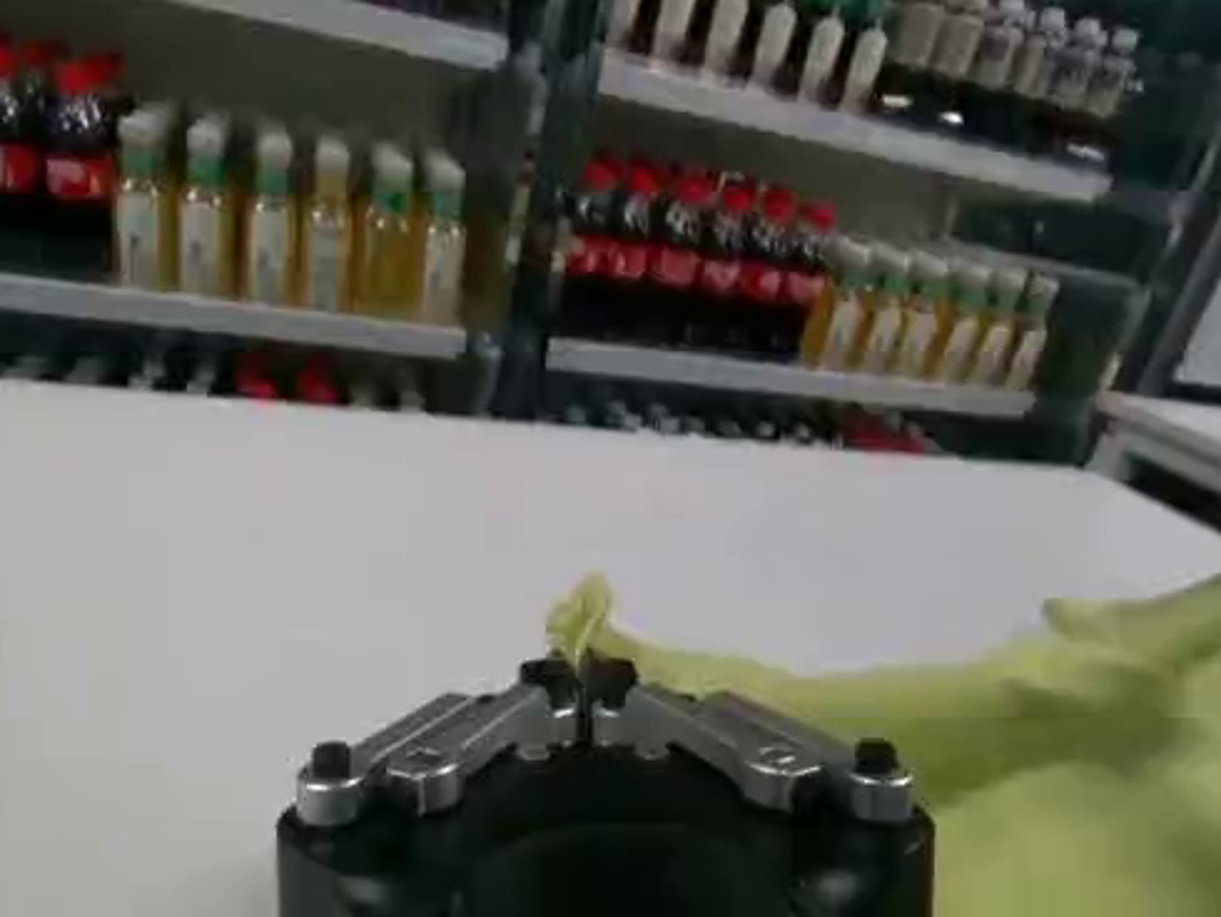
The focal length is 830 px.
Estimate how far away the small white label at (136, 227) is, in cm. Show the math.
Physical size ≈ 10.5 cm
Opposite edges: (134, 192), (140, 284)
Apparent size = √((140 − 134)² + (284 − 192)²) = 92 px
Depth = focal length × physical size ÷ apparent size = 830 × 10.5 ÷ 92 = 94.7 cm
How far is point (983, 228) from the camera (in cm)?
157.0
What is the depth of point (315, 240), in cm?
102.3
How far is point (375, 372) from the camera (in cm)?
129.1
